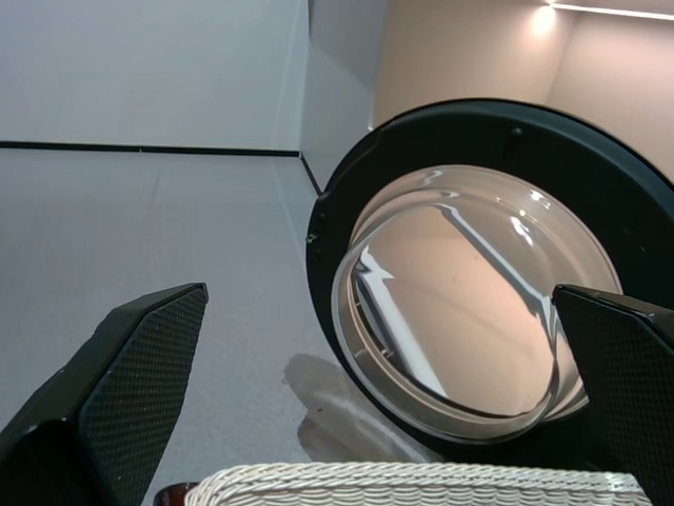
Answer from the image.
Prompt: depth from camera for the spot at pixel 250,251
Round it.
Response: About 114 cm.

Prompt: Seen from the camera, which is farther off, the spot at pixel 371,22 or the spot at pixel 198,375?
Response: The spot at pixel 371,22 is more distant.

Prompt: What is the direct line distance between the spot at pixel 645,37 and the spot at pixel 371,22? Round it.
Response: roughly 59 cm

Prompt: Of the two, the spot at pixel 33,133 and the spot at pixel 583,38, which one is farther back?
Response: The spot at pixel 33,133 lies farther out.

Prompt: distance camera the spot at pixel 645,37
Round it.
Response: Roughly 88 cm.

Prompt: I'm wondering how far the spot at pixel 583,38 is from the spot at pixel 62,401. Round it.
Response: approx 129 cm

